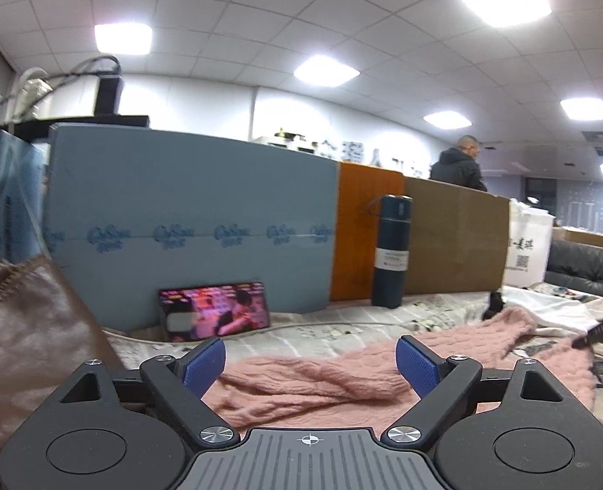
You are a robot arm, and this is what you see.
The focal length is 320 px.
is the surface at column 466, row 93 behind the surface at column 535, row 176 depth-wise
No.
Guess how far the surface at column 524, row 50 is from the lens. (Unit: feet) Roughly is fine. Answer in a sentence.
The surface at column 524, row 50 is at a depth of 7 feet.
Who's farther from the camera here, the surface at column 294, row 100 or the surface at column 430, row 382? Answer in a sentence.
Looking at the surface at column 294, row 100 and the surface at column 430, row 382, the one further back is the surface at column 294, row 100.
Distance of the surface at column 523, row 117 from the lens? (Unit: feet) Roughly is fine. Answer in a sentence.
From where the picture was taken, the surface at column 523, row 117 is about 12 feet away.
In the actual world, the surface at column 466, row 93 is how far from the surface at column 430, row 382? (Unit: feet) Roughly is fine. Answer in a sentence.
Going straight from the surface at column 466, row 93 to the surface at column 430, row 382 covers 14 feet.
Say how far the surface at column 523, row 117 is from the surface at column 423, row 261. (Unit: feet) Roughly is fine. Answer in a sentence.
The segment joining the surface at column 523, row 117 and the surface at column 423, row 261 has a length of 15 feet.
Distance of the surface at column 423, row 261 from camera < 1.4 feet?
No.
